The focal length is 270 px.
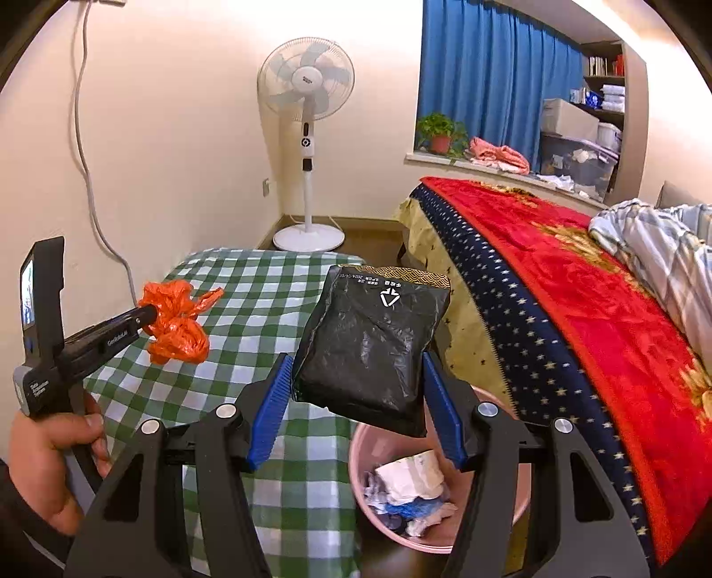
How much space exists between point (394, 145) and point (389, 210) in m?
0.407

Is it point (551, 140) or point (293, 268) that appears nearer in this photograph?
point (293, 268)

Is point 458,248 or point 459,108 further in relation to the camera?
point 459,108

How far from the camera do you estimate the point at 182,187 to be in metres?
0.586

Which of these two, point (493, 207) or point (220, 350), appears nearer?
point (220, 350)

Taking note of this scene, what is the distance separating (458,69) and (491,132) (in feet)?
1.984

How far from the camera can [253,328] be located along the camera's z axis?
0.429 metres

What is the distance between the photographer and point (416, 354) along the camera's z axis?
108mm

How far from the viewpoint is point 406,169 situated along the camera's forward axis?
1484mm

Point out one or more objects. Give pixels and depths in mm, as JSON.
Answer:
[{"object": "red blanket", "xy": [556, 276], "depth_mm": 375}, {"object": "pink bin", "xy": [361, 449], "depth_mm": 297}, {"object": "potted plant", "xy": [441, 131], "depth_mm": 1489}, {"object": "black foil packet", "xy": [374, 343], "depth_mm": 111}, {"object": "dark blue starred cover", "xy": [512, 320], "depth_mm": 368}]

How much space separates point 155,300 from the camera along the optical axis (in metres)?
0.237

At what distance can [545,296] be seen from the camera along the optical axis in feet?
1.112

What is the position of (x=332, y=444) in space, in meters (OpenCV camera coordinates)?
(-0.026, 0.172, 0.273)

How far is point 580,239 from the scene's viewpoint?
2.012 ft

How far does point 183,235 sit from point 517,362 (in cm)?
80.6

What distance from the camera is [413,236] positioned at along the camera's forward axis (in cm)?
94.5

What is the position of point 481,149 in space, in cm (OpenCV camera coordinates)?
(86.5, -98.5, 155.4)

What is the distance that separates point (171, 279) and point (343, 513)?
592mm
